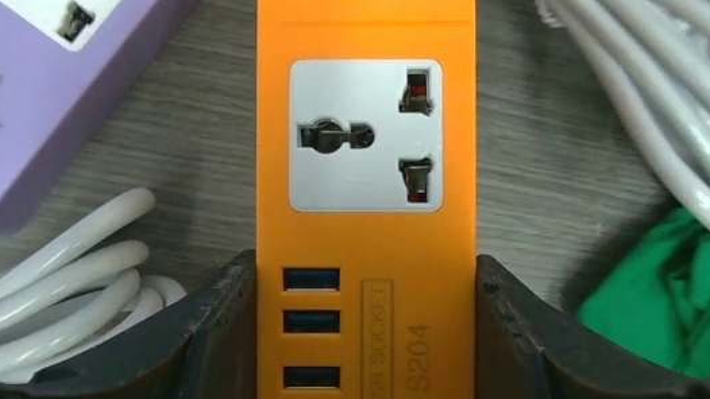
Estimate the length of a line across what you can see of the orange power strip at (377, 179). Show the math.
Actual size ≈ 4.8 cm
Edges: (258, 179), (475, 179)
Apparent size = 475 − 258 = 217 px
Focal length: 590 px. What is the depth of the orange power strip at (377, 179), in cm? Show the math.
Distance = focal length × actual size / apparent size = 590 × 4.8 / 217 = 13.1 cm
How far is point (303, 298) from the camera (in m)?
0.13
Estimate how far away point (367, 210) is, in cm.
12.9
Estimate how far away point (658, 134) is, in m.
0.19
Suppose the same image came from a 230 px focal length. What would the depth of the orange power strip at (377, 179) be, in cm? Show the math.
Distance = focal length × actual size / apparent size = 230 × 4.8 / 217 = 5.1 cm
